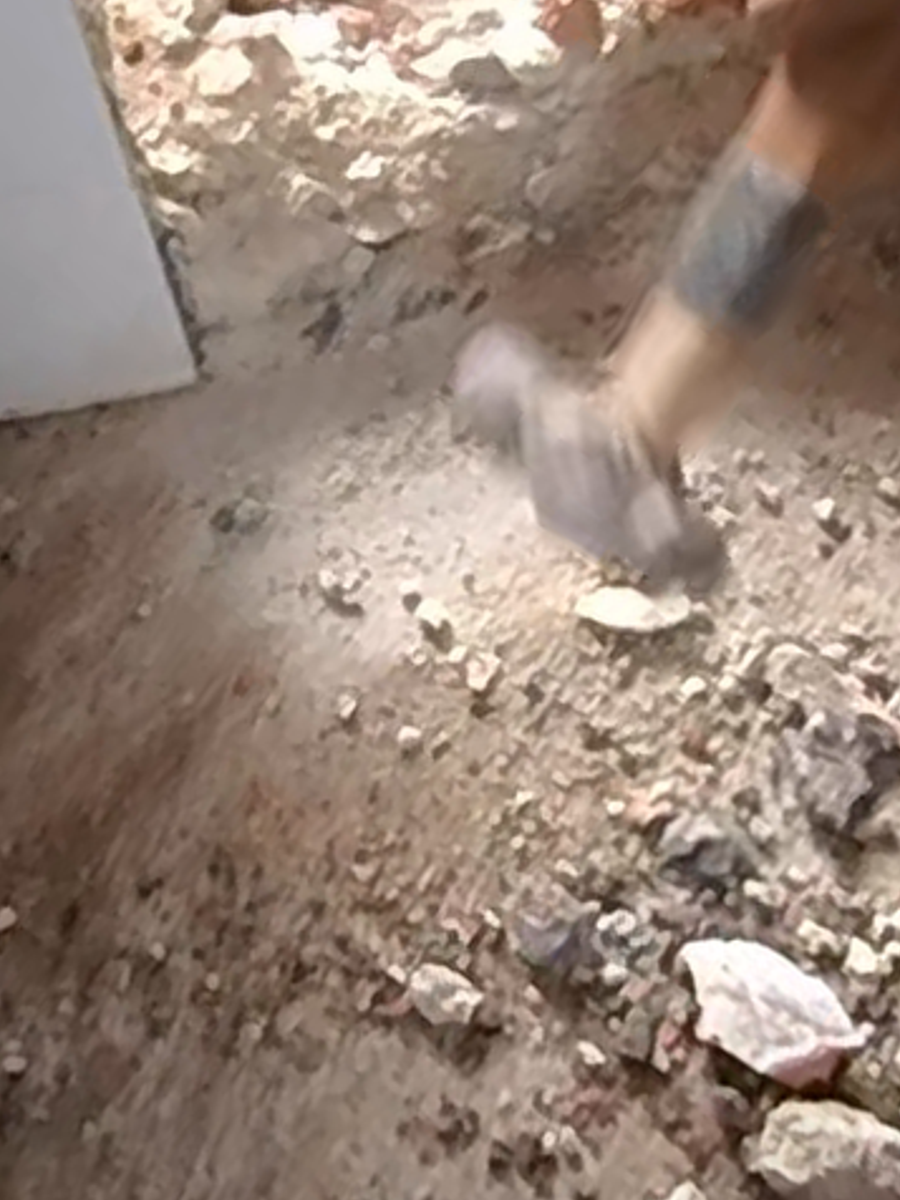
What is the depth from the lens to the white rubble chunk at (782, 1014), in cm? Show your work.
Opposite edges: (682, 947), (855, 1053)
Actual span across the view: about 7.1 cm
Span in pixels = sqrt((855 - 682)^2 + (1053 - 947)^2) = 203 px
Focal length: about 1600 px
Distance = focal length * actual span / span in pixels = 1600 * 7.1 / 203 = 56.0 cm
